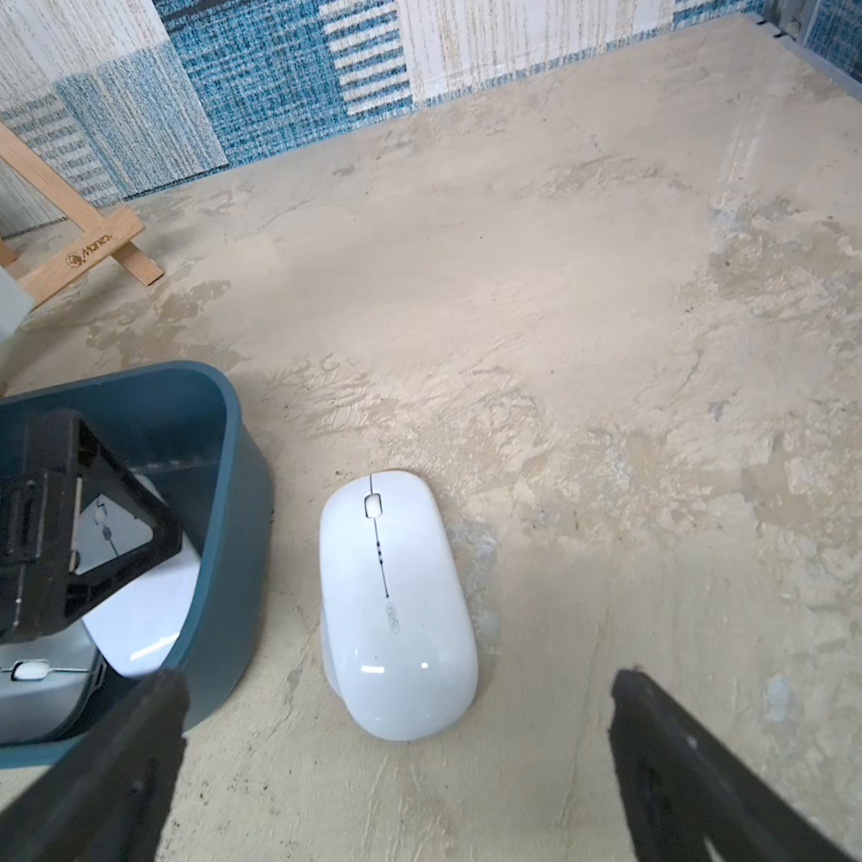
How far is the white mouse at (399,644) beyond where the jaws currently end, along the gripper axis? Estimated 6.9 centimetres.
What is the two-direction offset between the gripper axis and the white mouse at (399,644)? It's 0.1 centimetres to the left and 6.5 centimetres down.
